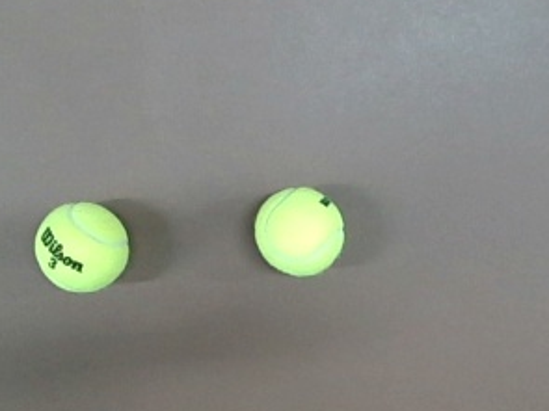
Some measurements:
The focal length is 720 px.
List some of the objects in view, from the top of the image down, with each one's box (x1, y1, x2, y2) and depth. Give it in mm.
- yellow tennis ball: [255, 188, 344, 277], 525 mm
- yellow tennis ball: [35, 203, 130, 292], 521 mm

